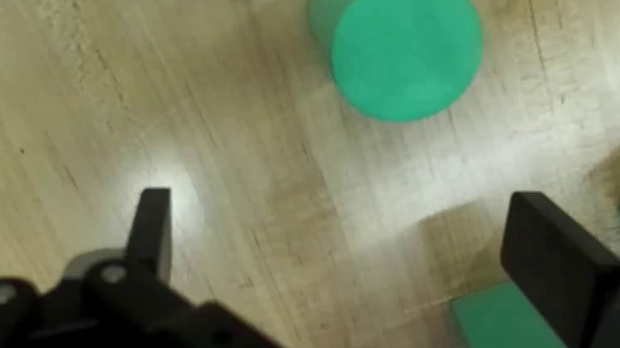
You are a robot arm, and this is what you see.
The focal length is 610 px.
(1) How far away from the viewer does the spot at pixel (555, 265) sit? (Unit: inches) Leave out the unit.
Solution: 5.8
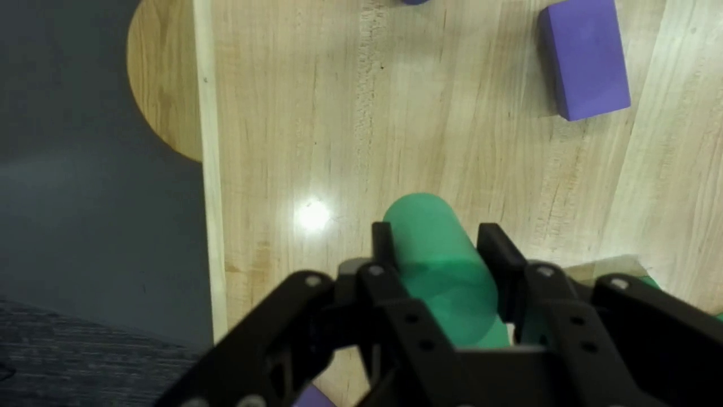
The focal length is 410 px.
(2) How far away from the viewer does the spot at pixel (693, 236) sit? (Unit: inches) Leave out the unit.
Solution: 12.5
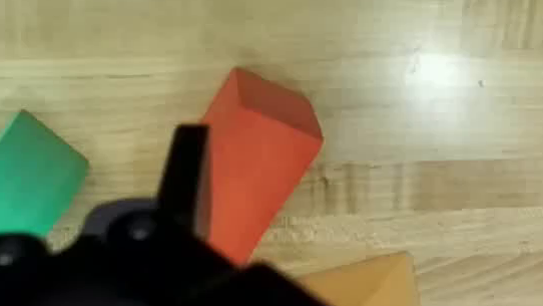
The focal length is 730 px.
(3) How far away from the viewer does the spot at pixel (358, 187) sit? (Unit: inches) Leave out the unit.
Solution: 13.0
